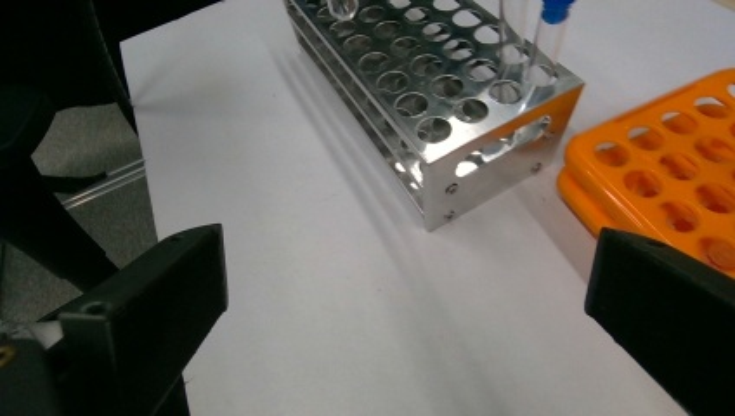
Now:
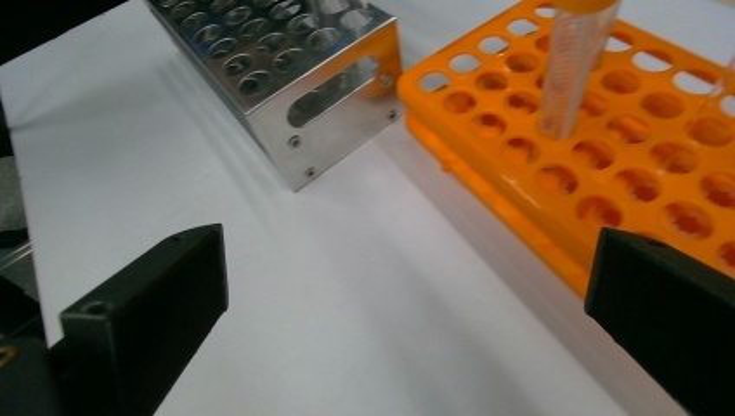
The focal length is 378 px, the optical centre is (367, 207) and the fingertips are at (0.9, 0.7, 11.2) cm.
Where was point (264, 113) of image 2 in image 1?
[441, 164]
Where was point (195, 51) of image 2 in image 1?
[361, 79]
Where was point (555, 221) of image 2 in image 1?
out of view
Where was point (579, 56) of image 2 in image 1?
out of view
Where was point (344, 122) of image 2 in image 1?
[495, 171]
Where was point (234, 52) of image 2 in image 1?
[406, 89]
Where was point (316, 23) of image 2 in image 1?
[494, 72]
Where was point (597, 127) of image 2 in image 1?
out of view
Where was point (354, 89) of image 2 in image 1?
[519, 143]
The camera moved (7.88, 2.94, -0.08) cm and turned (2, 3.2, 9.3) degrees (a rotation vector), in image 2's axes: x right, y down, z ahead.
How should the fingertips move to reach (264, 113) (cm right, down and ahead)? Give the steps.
In image 1: (441, 164)
Lens distortion: small
Without the rotation = (441, 164) rotated by (-2, -3.2, -9.3) degrees = (412, 168)
Disparity in x = 412 − 264 = 148 px
Pixels from centre = 412 − 367 = 45 px
Depth = (focal length × move right − pixels from centre × move ahead) ÷ disparity = (378 × 7.88 − 45 × (-0.08)) ÷ 148 = (2978.64 − (-3.6)) ÷ 148 = 2982.24 ÷ 148 = 20.2 cm
Right of the camera = (x − centre x) × depth ÷ focal length = (264 − 367) × 20.2 ÷ 378 = -5.5 cm
Down from the camera = (y − centre y) × depth ÷ focal length = (113 − 207) × 20.2 ÷ 378 = -5.0 cm
Offset = (right, down, depth) − fingertips = (-5.5, -5.0, 20.2) − (0.9, 0.7, 11.2) = (-6.4, -5.7, 9.0) cm
Between the fingers? no
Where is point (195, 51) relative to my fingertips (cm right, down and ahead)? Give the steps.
In image 1: (361, 79)
Lens distortion: small
Without the rotation = (361, 79) rotated by (-2, -3.2, -9.3) degrees = (321, 97)
Disparity in x = 321 − 195 = 126 px
Pixels from centre = 321 − 367 = -46 px
Depth = (focal length × move right − pixels from centre × move ahead) ÷ disparity = (378 × 7.88 − (-46) × (-0.08)) ÷ 126 = (2978.64 − 3.68) ÷ 126 = 2974.96 ÷ 126 = 23.6 cm
Right of the camera ≈ -10.9 cm
Down from the camera ≈ -9.9 cm
Offset = (right, down, depth) − fingertips = (-10.9, -9.9, 23.6) − (0.9, 0.7, 11.2) = (-11.8, -10.6, 12.4) cm
Between the fingers? no
